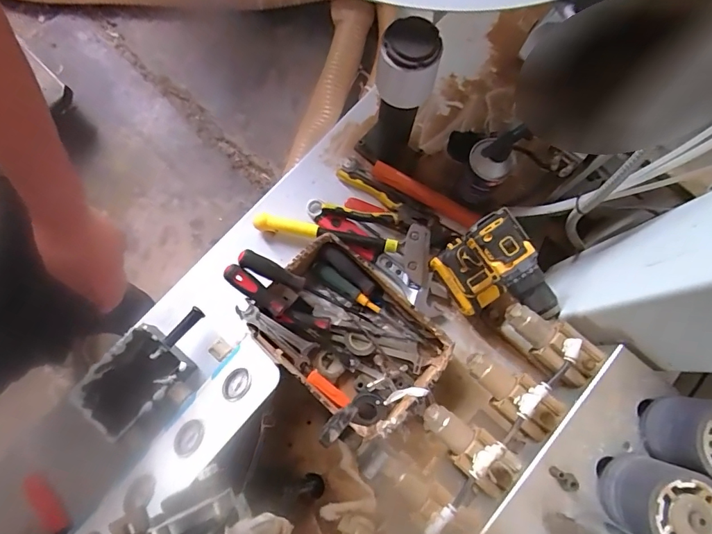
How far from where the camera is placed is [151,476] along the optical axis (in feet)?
1.87

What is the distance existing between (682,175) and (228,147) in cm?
126.2

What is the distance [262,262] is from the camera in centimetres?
67.5

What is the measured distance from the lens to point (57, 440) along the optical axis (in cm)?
71.2

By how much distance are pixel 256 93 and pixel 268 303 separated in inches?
39.14

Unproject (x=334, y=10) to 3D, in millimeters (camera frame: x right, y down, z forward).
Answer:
(-70, -847, 1455)

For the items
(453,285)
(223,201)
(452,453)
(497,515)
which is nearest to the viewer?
(497,515)

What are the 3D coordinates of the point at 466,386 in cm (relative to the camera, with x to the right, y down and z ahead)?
(18.6, 20.2, 74.3)

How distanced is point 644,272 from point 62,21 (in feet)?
6.25

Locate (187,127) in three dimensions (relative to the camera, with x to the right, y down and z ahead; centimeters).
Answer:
(-54.9, -45.4, 144.1)

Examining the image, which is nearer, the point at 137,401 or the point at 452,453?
the point at 452,453

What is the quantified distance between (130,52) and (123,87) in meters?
0.14

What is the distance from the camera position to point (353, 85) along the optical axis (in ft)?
4.92

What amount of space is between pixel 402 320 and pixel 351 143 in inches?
13.31

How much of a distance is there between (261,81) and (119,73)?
1.633ft

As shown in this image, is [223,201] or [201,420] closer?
[201,420]

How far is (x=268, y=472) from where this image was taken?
707 millimetres

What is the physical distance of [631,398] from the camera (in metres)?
0.44

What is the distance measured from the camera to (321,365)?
726mm

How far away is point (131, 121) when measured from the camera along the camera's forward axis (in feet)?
4.78

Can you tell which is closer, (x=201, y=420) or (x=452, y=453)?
(x=452, y=453)

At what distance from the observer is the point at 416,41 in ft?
1.77

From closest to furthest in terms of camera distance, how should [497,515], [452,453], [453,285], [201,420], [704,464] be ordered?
1. [704,464]
2. [497,515]
3. [452,453]
4. [201,420]
5. [453,285]
